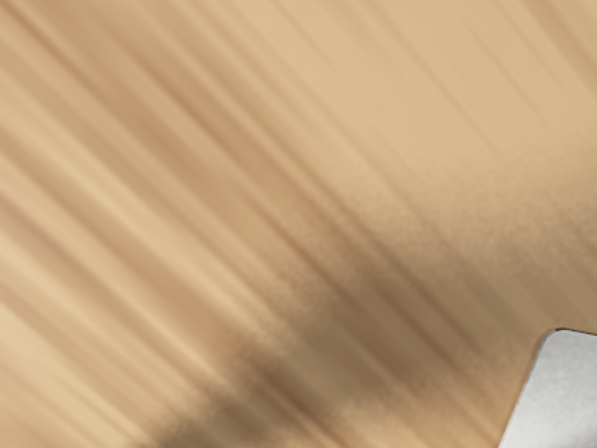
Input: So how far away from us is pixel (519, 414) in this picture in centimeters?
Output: 13
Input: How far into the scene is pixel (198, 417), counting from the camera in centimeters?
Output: 12
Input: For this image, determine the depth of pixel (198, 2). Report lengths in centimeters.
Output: 10
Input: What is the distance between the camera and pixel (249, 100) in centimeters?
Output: 11
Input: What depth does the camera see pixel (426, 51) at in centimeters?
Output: 11
